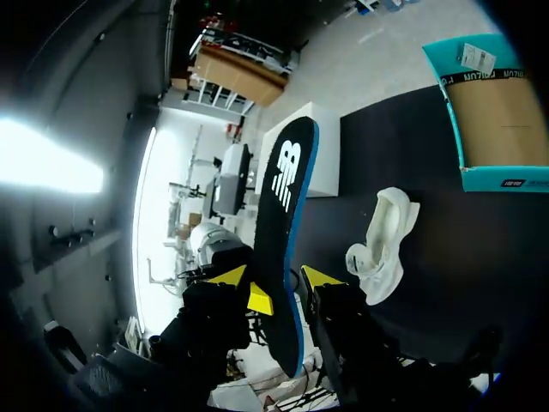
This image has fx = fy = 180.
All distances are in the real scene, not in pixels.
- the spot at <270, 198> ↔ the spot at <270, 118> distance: 139.0in
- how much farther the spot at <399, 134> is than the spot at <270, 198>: 10.4in
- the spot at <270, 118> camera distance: 128.3in
